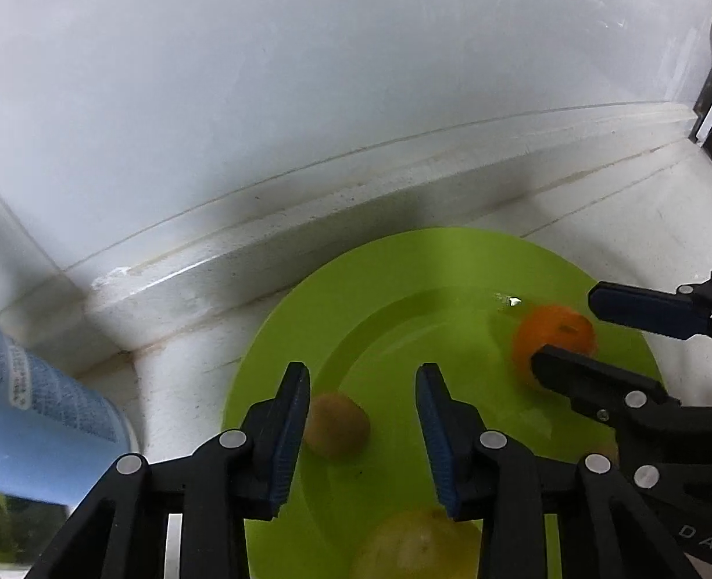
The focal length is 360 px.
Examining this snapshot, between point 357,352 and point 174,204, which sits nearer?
point 174,204

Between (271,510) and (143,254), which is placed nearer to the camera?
(271,510)

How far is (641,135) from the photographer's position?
0.823ft

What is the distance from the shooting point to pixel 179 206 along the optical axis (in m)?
0.139

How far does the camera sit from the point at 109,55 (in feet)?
0.247

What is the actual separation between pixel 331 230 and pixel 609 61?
24.2 cm

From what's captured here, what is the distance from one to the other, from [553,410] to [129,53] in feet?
0.747

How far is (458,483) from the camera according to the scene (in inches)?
2.70

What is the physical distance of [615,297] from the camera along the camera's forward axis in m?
0.125

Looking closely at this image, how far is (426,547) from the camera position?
8.5 centimetres

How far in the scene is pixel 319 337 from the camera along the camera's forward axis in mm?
161

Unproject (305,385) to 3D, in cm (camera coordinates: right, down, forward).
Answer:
(-1.7, 3.1, 11.3)

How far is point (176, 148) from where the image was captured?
0.385ft

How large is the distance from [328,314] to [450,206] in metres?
0.100

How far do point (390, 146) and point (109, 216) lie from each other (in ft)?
0.447

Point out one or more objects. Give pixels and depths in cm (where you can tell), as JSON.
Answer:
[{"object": "orange", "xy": [556, 341]}, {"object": "blue bottle", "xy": [36, 411]}, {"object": "raised counter ledge", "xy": [309, 231], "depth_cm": 17.0}, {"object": "yellow fruit", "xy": [414, 568], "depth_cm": 8.1}, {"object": "small brown fruit", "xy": [338, 426], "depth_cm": 13.6}, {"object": "green plate", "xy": [274, 353], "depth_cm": 15.4}]

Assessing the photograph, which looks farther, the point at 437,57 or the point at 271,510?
the point at 437,57

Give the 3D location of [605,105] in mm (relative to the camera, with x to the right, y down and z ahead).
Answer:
(207, -152, 213)
